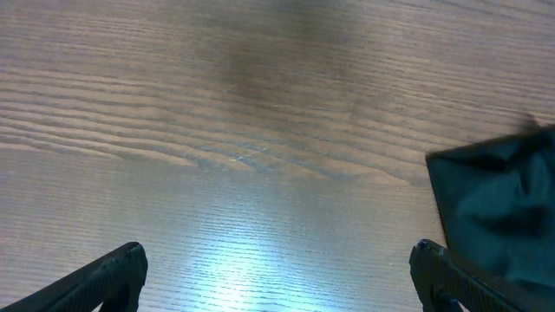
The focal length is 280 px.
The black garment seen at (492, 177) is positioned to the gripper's right.
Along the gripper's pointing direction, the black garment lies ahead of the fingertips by nineteen centimetres.
